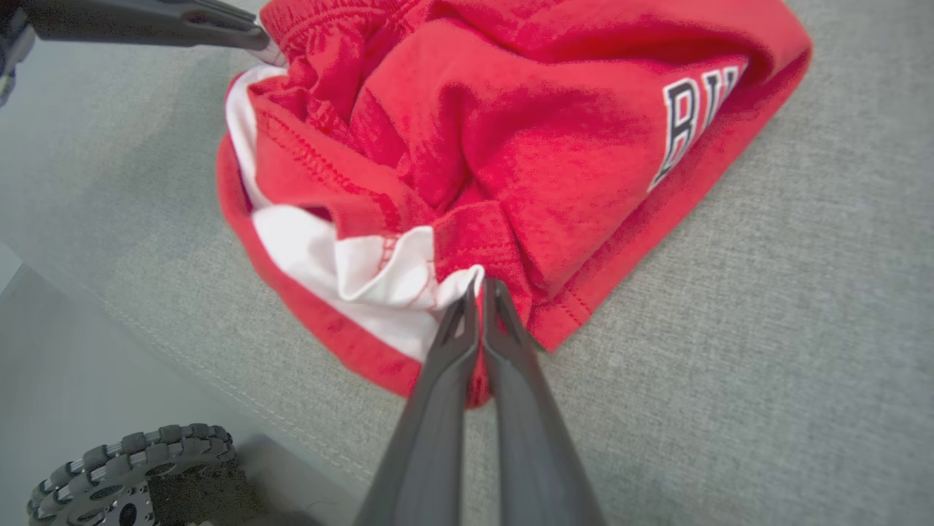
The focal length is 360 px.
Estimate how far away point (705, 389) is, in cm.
10.2
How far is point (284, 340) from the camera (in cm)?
16.1
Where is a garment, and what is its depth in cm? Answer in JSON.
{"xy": [510, 132], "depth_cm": 9.8}
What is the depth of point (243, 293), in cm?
17.7
